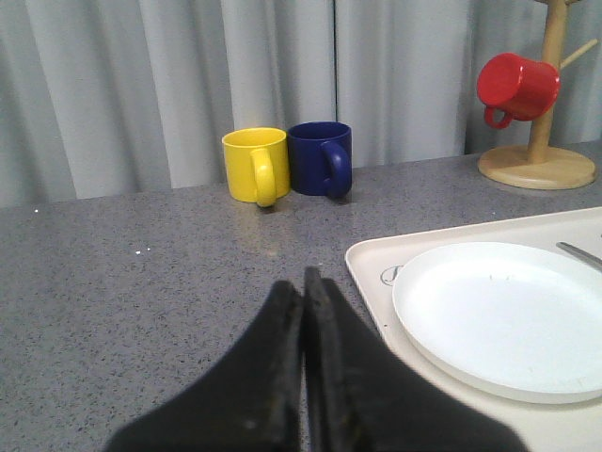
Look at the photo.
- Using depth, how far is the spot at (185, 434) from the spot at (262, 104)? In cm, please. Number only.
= 63.7
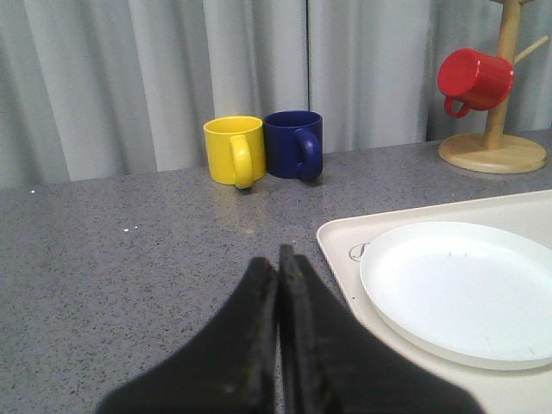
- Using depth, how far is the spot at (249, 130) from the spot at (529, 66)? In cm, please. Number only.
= 49.0
